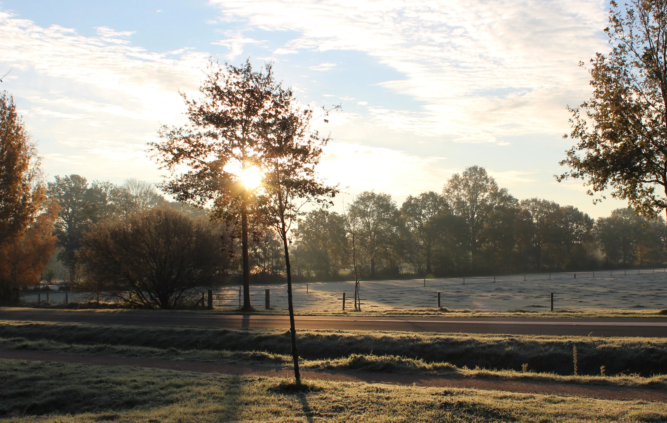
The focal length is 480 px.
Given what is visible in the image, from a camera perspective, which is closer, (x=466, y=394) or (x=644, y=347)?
(x=466, y=394)

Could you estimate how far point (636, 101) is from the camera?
2094 cm

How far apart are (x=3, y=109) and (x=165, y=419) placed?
3865 cm

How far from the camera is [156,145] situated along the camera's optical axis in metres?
25.4

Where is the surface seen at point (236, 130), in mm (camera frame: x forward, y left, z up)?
(22984, 4617, 3846)

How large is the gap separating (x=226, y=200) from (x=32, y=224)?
31572 mm

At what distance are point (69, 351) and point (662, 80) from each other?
2461 centimetres

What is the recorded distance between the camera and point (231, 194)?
24578 mm

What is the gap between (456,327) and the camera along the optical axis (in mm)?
16828

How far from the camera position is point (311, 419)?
6684mm

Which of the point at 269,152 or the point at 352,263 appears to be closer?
the point at 269,152

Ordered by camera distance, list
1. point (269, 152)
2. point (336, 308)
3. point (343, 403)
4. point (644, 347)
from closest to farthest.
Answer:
point (343, 403) → point (269, 152) → point (644, 347) → point (336, 308)

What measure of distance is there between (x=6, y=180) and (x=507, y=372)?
3790cm

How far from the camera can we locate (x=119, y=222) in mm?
32000

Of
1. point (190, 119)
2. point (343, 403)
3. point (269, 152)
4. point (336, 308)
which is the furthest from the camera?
point (336, 308)

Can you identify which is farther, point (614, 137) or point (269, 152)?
point (614, 137)

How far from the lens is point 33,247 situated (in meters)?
43.5

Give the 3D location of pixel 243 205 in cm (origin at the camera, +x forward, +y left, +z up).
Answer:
(1466, 271, 17)

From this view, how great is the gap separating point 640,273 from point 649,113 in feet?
224

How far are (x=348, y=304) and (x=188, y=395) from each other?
27.1m

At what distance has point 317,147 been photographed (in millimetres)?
12859

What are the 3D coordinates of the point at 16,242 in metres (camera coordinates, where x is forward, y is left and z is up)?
(39.59, 25.93, -2.54)

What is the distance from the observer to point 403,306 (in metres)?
32.4
